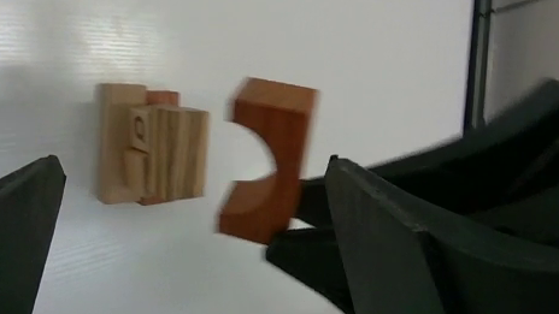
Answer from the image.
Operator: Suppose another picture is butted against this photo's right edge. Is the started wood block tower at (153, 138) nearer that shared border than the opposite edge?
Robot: no
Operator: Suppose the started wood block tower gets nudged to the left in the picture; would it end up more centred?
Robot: no
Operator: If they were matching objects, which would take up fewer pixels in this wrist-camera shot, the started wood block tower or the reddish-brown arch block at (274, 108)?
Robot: the started wood block tower
